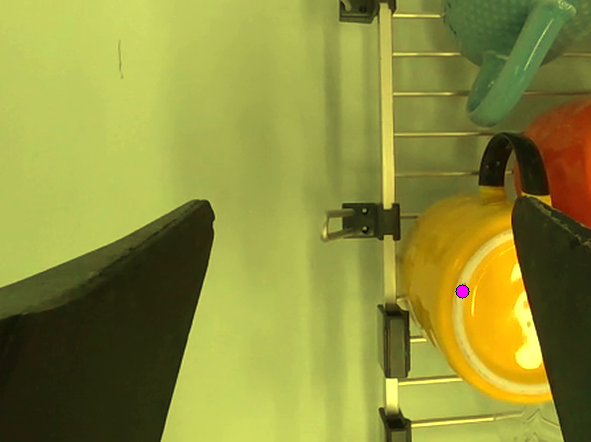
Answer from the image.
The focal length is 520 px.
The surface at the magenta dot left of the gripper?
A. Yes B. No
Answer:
B. No
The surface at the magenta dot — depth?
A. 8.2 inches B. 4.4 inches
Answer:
A. 8.2 inches
